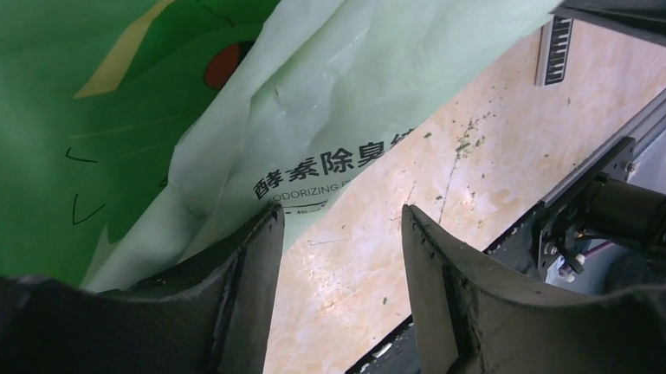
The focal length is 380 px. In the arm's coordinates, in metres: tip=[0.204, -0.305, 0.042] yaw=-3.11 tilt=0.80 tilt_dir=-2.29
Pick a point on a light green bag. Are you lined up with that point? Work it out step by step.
Light green bag: pixel (109, 41)
Spot straight below the gripper: (329, 207)
Gap right in the picture ≈ -0.068 m
Gap up in the picture ≈ 0.066 m
Picture right, in the arm's axes = (cos(yaw), sin(yaw)) = (cos(-3.11), sin(-3.11)) = (-1.000, -0.032)
Picture up, in the arm's axes = (-sin(yaw), cos(yaw)) = (0.032, -1.000)
Move = gap right × picture right + gap up × picture up = -0.068 × (-1.000, -0.032) + 0.066 × (0.032, -1.000) = (0.070, -0.064) m
Target = tip + move = (0.204, -0.305) + (0.070, -0.064) = (0.274, -0.369) m
Length of the move = √(0.070² + (-0.064)²) = 0.095 m
Lined up (within 0.02 m)? 0.095 ≥ 0.02, so no
